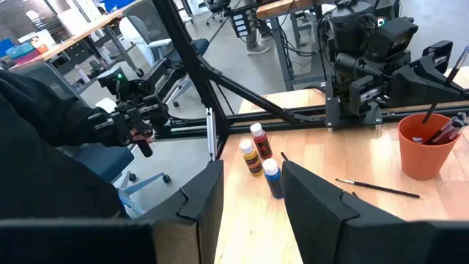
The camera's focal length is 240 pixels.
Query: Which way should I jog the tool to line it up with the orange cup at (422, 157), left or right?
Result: right
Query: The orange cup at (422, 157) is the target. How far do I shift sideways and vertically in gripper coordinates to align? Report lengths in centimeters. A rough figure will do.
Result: 31 to the right / 13 down
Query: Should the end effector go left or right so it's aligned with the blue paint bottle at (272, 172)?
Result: right
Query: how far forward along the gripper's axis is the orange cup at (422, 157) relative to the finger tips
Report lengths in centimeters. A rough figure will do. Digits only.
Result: 26
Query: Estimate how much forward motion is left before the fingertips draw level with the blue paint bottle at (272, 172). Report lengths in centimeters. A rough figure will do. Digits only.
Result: 31
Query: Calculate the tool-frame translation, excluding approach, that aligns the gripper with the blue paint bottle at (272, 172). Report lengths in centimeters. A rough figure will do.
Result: 7 to the right / 19 down
